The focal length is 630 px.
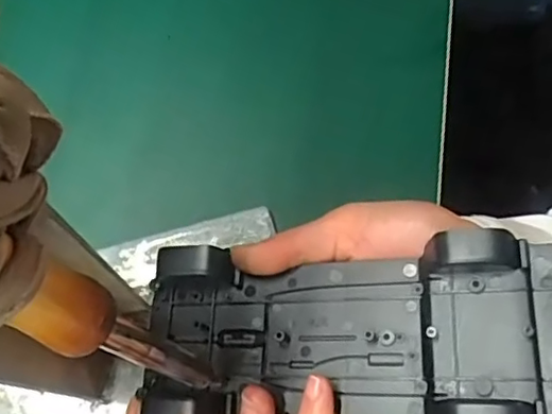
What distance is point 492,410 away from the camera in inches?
9.11

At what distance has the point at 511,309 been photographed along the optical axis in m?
0.25

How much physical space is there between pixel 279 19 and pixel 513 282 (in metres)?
0.36

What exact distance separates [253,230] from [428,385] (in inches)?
5.54

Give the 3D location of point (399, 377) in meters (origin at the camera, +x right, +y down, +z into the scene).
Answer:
(0.050, 0.069, 0.259)

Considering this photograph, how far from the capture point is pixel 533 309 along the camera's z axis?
0.25 metres

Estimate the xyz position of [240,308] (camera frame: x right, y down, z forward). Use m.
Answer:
(-0.017, 0.047, 0.296)

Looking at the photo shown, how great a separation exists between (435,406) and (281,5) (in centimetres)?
37.7

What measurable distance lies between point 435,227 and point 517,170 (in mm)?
900

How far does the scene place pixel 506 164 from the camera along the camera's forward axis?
1.11 meters

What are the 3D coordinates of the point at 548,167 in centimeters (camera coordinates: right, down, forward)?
(46.4, -6.8, 108.8)

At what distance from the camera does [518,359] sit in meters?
0.24

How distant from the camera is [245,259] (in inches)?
11.38

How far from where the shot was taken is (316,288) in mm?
286

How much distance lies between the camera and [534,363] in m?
0.24

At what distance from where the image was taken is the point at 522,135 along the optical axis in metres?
1.12
